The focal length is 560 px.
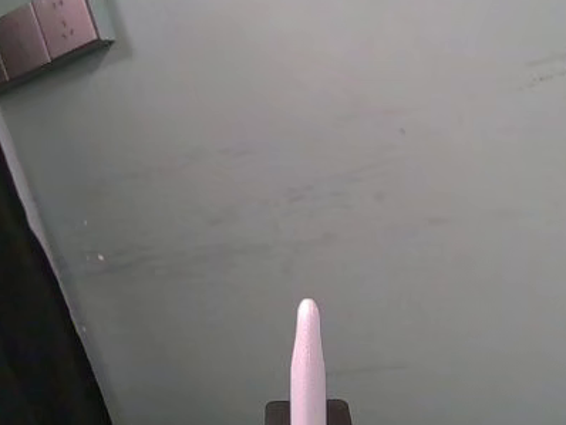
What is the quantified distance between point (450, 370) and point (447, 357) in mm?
18

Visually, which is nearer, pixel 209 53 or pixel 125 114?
pixel 209 53

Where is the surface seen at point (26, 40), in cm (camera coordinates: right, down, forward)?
(-36.8, -24.7, 78.7)

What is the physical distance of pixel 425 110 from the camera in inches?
25.91

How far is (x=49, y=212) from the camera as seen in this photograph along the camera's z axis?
2.964 ft

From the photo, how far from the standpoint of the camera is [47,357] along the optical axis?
88.1 cm

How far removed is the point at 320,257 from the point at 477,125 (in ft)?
0.845

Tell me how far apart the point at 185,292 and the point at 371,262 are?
0.291 meters

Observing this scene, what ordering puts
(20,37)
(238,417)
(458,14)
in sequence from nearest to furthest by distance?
(458,14) < (20,37) < (238,417)

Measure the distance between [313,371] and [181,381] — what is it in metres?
0.791

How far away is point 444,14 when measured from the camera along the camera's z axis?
24.64 inches

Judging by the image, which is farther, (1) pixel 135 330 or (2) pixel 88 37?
(1) pixel 135 330

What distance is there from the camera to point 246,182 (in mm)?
763

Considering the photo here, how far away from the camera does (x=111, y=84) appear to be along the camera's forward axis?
80.0 cm

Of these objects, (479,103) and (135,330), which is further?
(135,330)

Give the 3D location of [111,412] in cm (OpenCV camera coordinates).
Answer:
(-29.6, 34.6, 95.7)

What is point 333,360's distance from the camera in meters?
0.781

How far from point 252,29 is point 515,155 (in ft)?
1.155

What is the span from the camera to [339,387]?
2.587 ft

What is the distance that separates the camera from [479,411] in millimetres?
726

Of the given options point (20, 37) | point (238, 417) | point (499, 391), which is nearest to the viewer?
point (499, 391)

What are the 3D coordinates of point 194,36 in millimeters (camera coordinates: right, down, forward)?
(-118, -234, 737)

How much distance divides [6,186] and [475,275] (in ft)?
2.312
